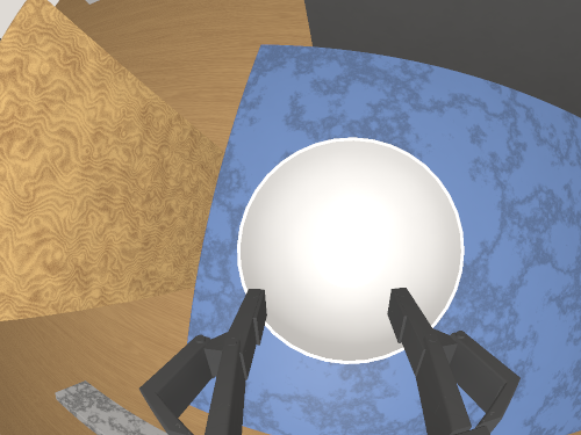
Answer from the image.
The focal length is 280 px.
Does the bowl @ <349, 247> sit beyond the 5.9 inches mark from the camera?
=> Yep
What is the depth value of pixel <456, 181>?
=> Depth: 11 inches.
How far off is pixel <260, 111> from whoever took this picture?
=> 13 inches.
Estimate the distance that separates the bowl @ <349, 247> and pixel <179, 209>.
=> 26 inches
